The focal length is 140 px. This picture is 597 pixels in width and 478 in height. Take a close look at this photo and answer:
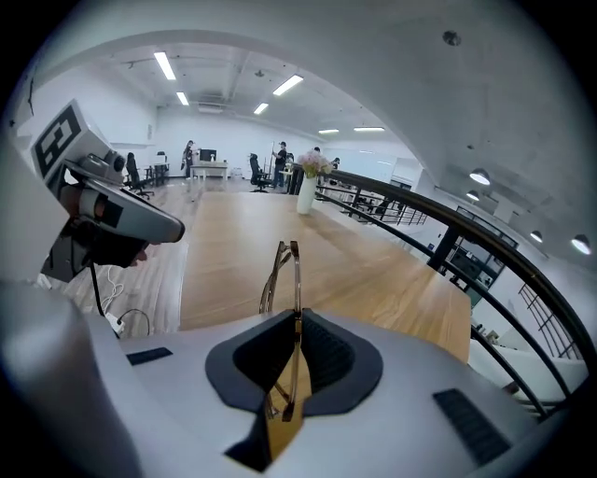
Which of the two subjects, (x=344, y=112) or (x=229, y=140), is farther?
(x=229, y=140)

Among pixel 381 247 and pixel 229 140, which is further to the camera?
pixel 229 140

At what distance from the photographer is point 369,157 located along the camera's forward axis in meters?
4.108

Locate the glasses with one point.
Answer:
[298,277]

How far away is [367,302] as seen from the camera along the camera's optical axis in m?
0.262

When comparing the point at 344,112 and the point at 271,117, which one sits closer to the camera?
the point at 344,112

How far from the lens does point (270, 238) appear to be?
41.7 cm

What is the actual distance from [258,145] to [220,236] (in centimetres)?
567.1

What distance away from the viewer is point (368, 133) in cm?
383.4

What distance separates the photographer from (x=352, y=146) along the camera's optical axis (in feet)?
14.072

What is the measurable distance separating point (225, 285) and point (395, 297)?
1.227ft

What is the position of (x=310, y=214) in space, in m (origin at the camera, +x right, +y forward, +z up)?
(0.055, 0.702, 0.127)

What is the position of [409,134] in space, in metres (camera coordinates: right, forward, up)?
(2.076, 1.886, 1.977)

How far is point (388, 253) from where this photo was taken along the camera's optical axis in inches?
19.24

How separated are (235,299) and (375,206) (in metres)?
3.408

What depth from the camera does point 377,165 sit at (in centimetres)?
401.9

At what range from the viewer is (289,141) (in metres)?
4.767

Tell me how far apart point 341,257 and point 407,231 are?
4.265 m
